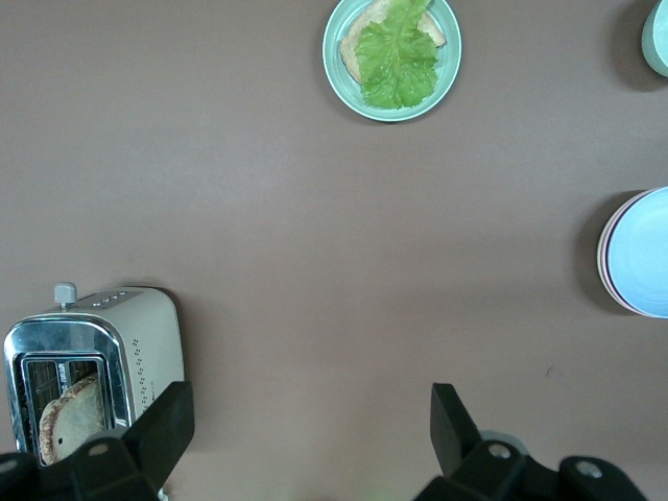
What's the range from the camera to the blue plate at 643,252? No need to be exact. about 61 cm
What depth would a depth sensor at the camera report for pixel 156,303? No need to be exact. about 62 cm
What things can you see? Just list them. Toaster, bread, lettuce, plates, mint-coloured dish, gripper fingers
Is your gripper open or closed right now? It is open, with a wide gap between the two fingers.
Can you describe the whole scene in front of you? A plain grey-brown surface is seen from above, with my dark gripper fingers at the bottom edge. A silver and cream toaster with a slice of bread in it is at the lower left, and a plate with bread and a green lettuce leaf is at the top. On the right are a stack of plates with a light blue one on top and part of a mint-coloured dish.
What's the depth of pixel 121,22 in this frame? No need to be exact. about 61 cm
